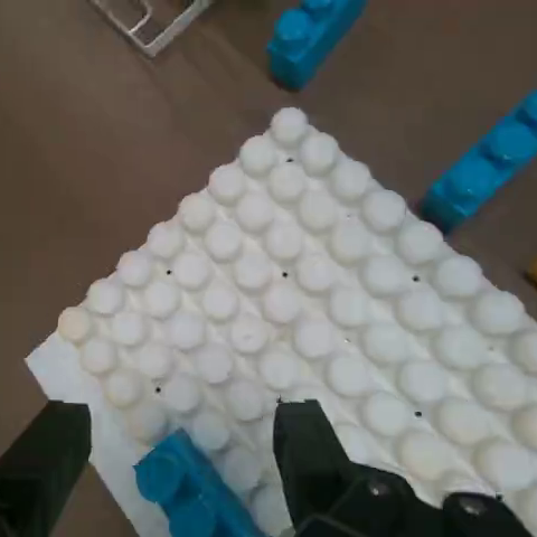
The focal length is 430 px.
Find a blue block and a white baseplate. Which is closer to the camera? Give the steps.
Blue block: pixel (516, 140), depth ≈ 26.5 cm
White baseplate: pixel (292, 284), depth ≈ 30.3 cm
Depths: 26.5 < 30.3
Answer: blue block
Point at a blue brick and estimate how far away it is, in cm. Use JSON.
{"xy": [176, 476], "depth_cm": 24.9}
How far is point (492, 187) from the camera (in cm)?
27.1
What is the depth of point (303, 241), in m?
0.30
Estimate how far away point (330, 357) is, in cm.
28.8
